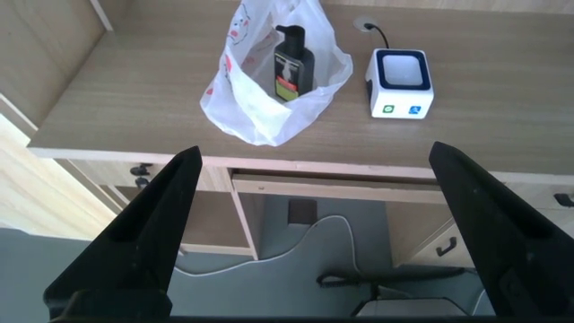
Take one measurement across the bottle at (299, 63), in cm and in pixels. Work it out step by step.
Real size ≈ 6.3 cm
Endpoints: (274, 63), (314, 63)
Size in the image = 314 − 274 = 40 px
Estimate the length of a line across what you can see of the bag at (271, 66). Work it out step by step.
Real size ≈ 17.2 cm
Endpoints: (224, 48), (335, 91)
Size in the image = √((335 − 224)² + (91 − 48)²) = 119 px
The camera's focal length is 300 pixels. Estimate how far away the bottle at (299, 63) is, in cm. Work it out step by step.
Depth = focal length × real size ÷ size in the image = 300 × 6.3 ÷ 40 = 47.2 cm
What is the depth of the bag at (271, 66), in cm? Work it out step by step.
Depth = focal length × real size ÷ size in the image = 300 × 17.2 ÷ 119 = 43.4 cm
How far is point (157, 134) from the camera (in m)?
0.49
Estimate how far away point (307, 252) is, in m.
1.07
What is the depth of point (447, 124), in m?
0.51
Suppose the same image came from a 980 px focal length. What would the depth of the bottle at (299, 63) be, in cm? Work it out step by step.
Depth = focal length × real size ÷ size in the image = 980 × 6.3 ÷ 40 = 154.3 cm
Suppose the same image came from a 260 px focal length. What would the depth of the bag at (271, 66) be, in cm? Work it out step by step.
Depth = focal length × real size ÷ size in the image = 260 × 17.2 ÷ 119 = 37.6 cm
